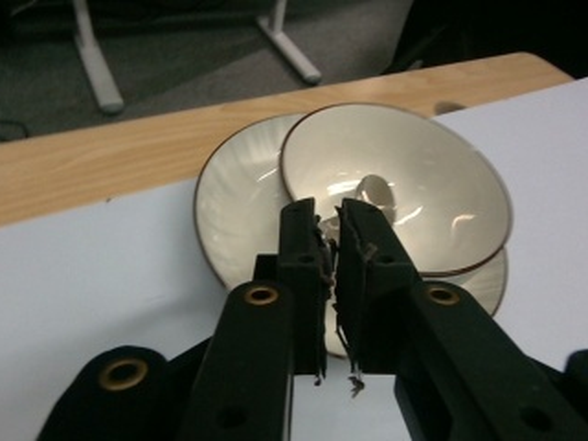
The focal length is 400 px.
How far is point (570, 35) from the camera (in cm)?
97.7
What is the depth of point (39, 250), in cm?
21.4
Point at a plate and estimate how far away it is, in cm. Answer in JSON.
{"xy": [357, 140], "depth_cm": 22.5}
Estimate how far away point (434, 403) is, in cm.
6.5
